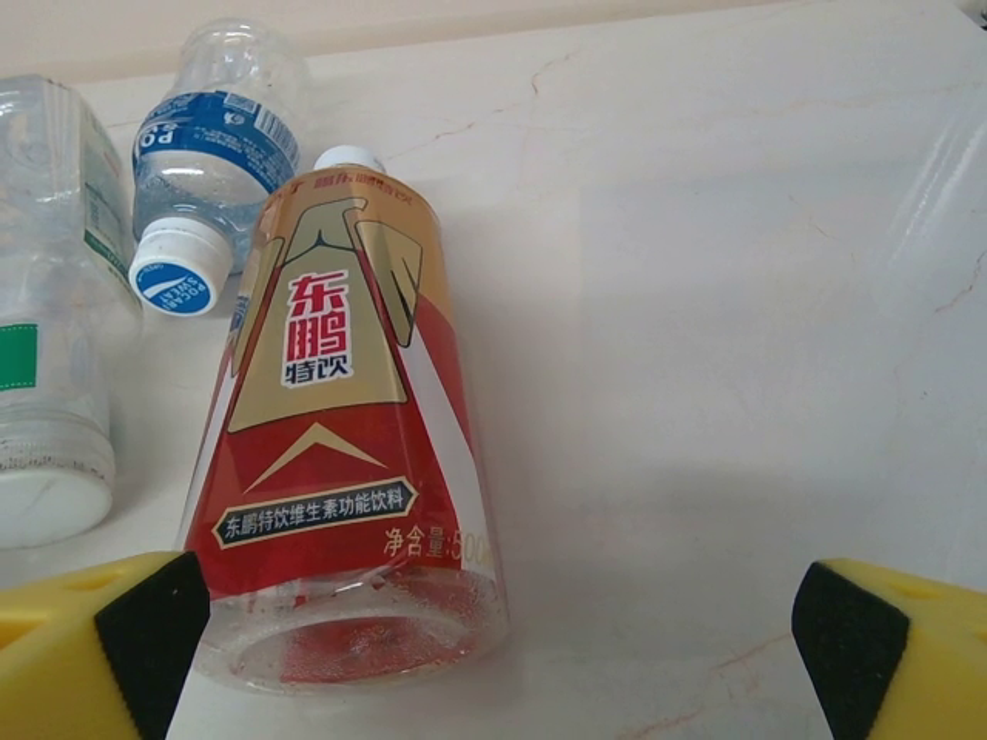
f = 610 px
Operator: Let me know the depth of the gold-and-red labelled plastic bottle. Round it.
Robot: 11cm
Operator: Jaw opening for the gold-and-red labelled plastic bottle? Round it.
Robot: 6cm
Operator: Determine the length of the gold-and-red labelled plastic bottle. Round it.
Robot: 14cm
